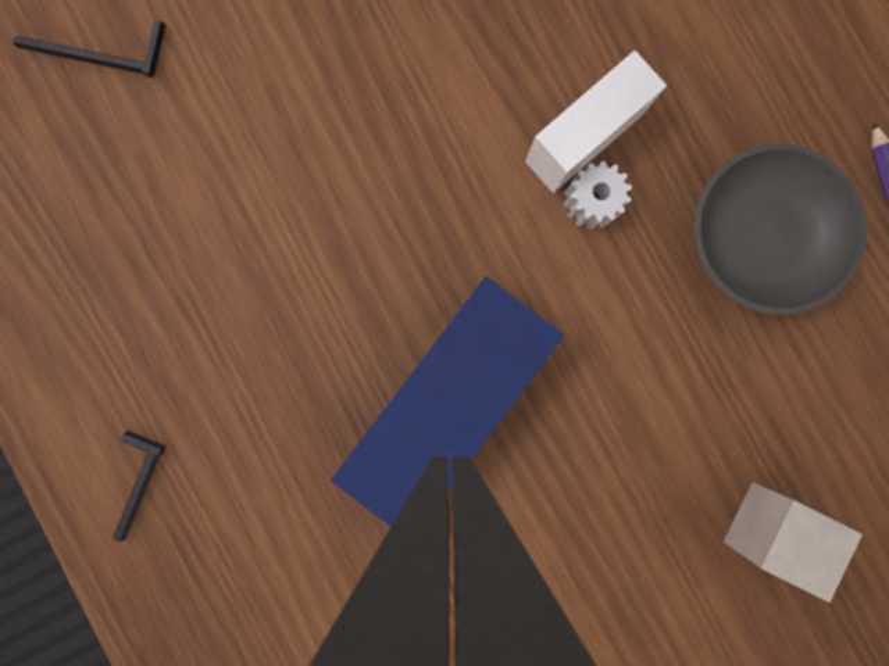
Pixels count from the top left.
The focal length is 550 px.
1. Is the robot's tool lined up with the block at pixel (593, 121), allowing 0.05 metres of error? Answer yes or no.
No
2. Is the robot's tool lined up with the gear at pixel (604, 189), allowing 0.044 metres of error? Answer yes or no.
No
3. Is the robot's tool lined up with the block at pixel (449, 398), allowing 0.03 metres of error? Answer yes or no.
Yes
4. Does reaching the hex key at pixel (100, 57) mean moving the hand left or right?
Left
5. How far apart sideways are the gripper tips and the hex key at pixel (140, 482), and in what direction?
15.3 centimetres to the left
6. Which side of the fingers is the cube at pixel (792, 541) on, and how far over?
15.1 centimetres to the right
